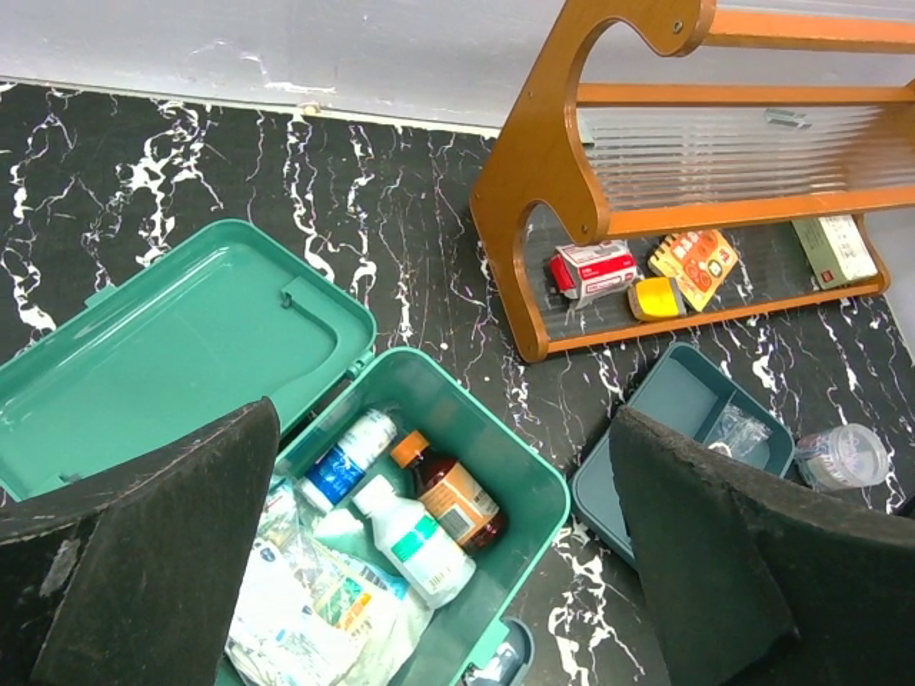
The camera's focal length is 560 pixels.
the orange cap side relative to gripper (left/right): left
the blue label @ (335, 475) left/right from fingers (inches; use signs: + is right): -3.2
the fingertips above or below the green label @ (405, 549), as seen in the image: above
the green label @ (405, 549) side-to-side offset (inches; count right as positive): -1.1
